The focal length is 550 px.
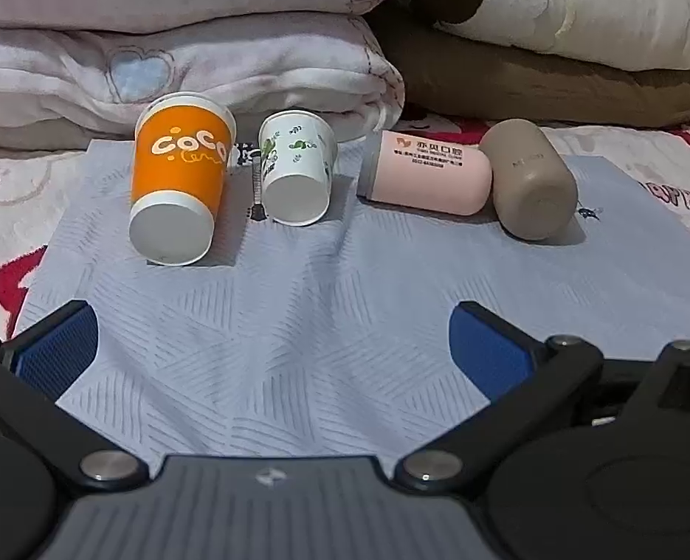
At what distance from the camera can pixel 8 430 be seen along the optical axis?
0.220ft

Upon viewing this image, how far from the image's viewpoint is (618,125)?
0.75m

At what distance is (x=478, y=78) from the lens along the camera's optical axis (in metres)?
0.65

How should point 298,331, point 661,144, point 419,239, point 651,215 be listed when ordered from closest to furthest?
point 298,331 → point 419,239 → point 651,215 → point 661,144

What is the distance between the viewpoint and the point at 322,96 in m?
0.52

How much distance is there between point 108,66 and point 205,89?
10.1 cm

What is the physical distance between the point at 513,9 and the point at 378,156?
0.33m

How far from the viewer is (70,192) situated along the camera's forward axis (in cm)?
44.7

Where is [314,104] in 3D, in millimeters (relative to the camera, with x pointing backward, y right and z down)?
(-523, -28, -172)

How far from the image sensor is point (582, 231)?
0.50 metres

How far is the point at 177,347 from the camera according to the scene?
323mm

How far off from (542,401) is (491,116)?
67.9 cm

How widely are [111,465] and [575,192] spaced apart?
0.45 meters

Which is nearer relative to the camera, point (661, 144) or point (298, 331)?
point (298, 331)

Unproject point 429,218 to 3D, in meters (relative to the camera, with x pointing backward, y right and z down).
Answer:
(-0.472, 0.073, -0.051)

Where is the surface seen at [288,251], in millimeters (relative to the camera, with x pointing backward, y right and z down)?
(-412, -42, -21)

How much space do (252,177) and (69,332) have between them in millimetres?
378

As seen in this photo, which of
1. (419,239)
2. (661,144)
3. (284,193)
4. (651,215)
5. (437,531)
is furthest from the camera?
(661,144)

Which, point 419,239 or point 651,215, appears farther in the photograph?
point 651,215

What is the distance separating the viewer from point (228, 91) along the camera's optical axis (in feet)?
1.58

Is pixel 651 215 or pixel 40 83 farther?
pixel 651 215

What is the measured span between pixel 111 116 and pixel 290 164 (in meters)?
0.20

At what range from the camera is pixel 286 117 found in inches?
17.48
